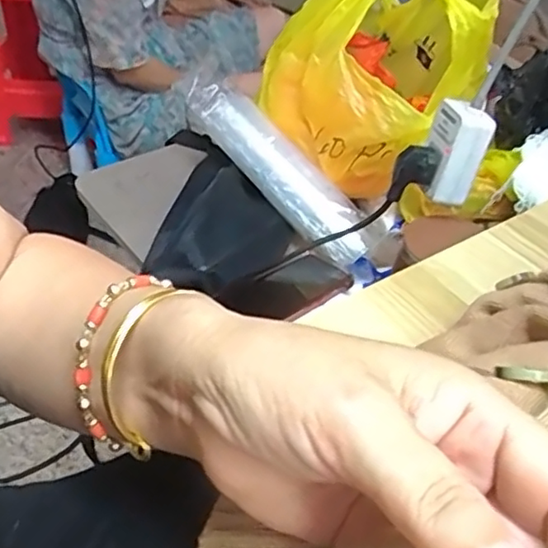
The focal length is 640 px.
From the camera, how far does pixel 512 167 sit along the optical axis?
2.283 feet

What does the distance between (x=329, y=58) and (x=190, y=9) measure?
5.146 ft

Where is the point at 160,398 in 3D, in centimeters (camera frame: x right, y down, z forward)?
(-3.8, 4.2, 21.6)

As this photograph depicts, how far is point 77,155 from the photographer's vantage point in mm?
1626

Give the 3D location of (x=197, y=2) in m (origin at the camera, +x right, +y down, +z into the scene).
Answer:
(-0.251, -0.893, 2.126)

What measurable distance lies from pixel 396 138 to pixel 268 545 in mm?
555

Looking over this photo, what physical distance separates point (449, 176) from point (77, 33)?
3.131 ft

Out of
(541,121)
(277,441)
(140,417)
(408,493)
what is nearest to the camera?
(408,493)

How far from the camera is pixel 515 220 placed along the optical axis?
1.830ft

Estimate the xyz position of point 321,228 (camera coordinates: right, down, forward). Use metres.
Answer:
(0.055, -0.053, 0.740)

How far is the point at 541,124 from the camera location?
2.322 ft

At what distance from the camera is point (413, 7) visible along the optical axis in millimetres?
791

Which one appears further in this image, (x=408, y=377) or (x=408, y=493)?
(x=408, y=377)

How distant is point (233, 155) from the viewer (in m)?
0.807

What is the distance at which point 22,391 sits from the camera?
0.999ft

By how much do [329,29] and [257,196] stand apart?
0.212 meters

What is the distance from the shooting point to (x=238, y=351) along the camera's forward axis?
0.183 metres

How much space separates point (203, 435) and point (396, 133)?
561mm

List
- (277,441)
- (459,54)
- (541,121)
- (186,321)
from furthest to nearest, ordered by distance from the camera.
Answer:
(541,121) → (459,54) → (186,321) → (277,441)

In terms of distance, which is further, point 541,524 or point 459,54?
point 459,54

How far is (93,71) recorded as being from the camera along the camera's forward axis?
131.5cm
